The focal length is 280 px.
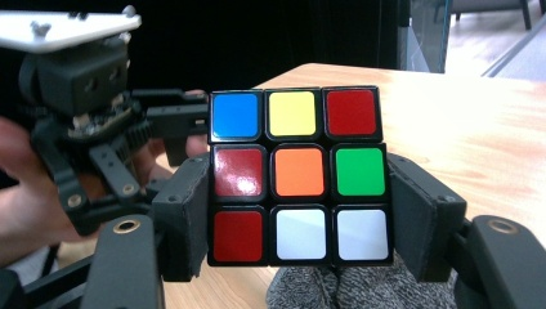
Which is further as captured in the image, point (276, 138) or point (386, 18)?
point (386, 18)

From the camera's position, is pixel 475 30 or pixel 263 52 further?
pixel 475 30

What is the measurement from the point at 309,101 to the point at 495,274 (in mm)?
65

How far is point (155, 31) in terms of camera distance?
96.5 cm

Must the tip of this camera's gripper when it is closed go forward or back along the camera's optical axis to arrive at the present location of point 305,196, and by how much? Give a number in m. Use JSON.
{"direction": "back", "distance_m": 0.024}

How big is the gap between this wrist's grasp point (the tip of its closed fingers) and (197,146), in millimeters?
104

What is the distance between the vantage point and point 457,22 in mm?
3056

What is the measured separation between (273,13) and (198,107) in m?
1.31

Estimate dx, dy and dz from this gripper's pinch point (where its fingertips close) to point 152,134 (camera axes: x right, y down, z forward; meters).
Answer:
(-0.090, -0.020, 0.077)

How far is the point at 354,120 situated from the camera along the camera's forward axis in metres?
0.09

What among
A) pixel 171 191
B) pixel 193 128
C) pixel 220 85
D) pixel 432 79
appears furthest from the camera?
pixel 220 85

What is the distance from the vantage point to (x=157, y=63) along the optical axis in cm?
100.0

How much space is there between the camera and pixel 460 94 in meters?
0.41

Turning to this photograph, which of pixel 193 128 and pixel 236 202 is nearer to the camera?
pixel 236 202

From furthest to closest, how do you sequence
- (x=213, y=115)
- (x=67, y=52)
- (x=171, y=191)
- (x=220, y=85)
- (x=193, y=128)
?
(x=220, y=85) > (x=193, y=128) > (x=67, y=52) > (x=213, y=115) > (x=171, y=191)

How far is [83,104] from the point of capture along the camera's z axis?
0.525 ft

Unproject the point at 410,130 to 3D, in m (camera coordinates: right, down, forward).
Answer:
(0.177, -0.030, 0.357)

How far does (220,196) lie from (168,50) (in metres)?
1.07

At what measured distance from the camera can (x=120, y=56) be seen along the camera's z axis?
175mm

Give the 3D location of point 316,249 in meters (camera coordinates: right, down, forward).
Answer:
(0.013, 0.029, 0.086)

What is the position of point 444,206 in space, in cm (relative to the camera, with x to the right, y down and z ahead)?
(4.1, 1.3, 6.6)

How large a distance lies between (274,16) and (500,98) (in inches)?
46.11

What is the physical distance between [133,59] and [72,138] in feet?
3.00

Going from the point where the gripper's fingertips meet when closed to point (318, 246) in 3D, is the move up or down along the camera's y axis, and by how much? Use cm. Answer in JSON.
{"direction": "down", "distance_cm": 2.2}

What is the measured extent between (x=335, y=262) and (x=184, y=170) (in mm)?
54

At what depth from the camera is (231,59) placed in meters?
1.22

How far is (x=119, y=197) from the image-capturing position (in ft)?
0.43
